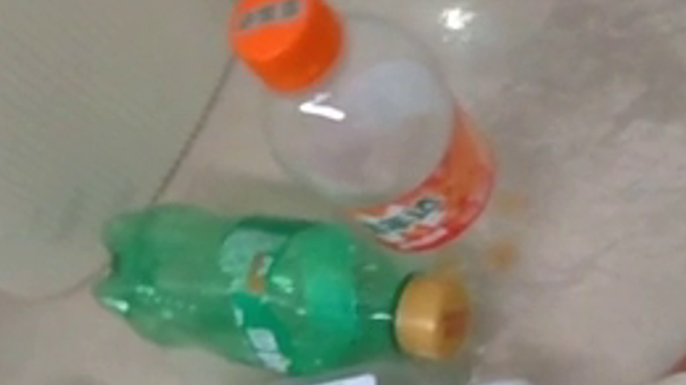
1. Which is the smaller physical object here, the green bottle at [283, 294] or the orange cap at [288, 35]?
orange cap
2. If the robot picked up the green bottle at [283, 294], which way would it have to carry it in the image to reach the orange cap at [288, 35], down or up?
up
